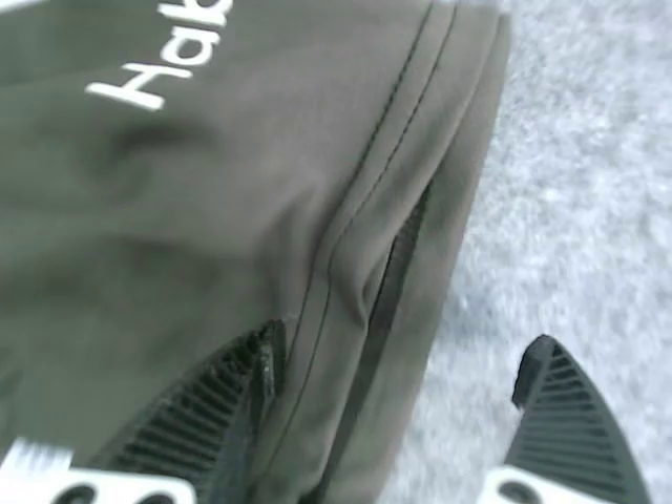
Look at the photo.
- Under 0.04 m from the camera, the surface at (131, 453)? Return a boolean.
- False
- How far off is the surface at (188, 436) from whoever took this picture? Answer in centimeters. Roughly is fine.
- Around 9 cm.
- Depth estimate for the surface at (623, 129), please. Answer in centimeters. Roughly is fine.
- Somewhere near 15 cm.
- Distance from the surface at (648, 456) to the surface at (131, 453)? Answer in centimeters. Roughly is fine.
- Close to 14 cm.
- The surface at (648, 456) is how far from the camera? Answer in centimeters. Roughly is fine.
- Maybe 14 cm.
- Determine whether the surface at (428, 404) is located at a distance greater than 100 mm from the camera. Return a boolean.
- True
